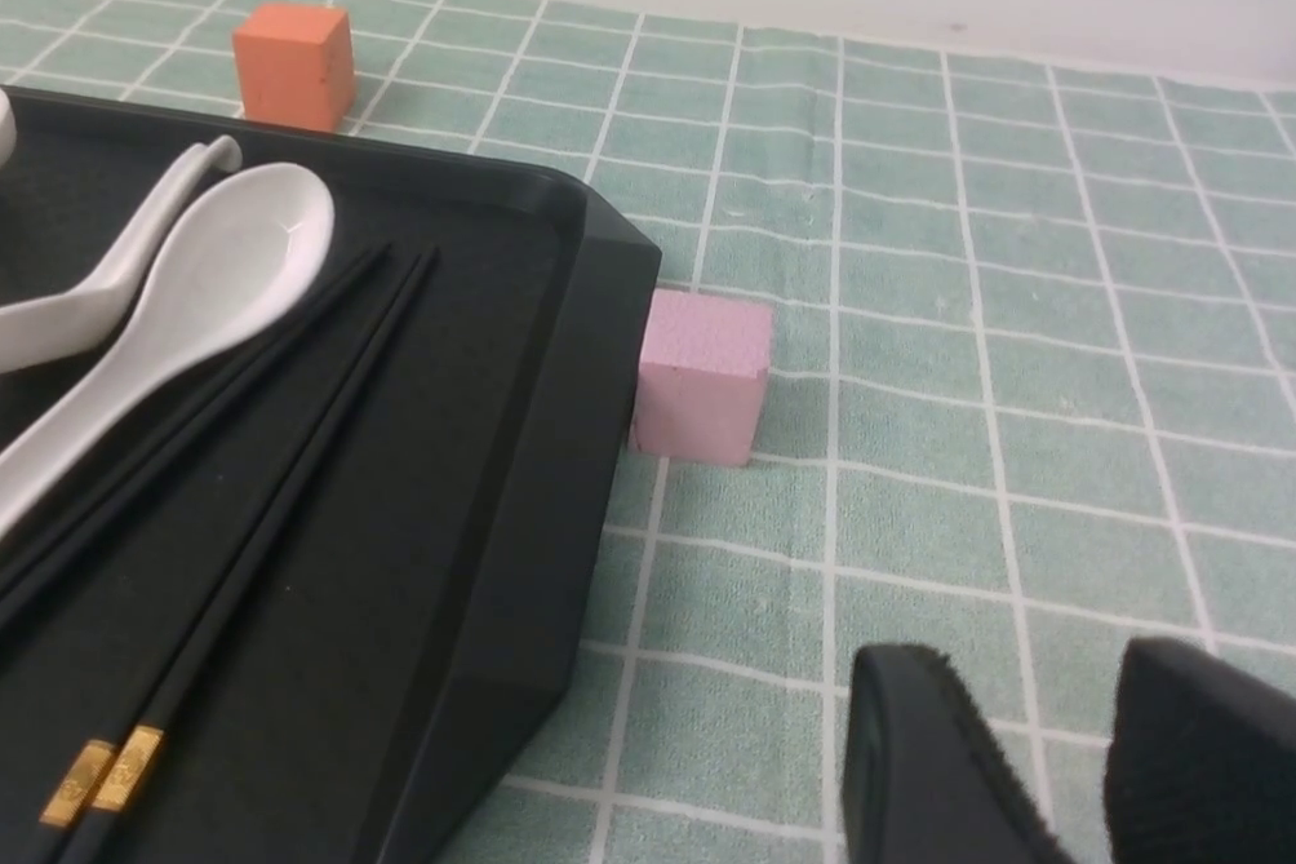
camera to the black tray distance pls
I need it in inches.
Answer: 11.6
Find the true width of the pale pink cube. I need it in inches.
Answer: 1.4
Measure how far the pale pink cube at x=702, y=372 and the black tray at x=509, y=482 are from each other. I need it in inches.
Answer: 2.6
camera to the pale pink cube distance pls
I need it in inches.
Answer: 12.8
